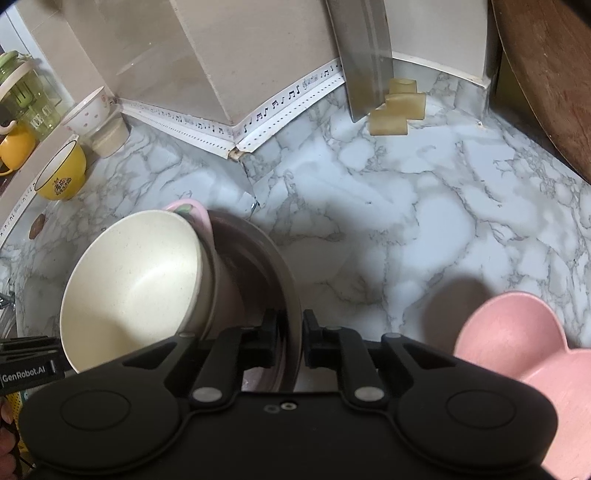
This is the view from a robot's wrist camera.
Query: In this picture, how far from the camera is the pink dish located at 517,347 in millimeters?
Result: 109
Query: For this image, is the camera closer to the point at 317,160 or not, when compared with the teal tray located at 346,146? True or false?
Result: Teal tray not found
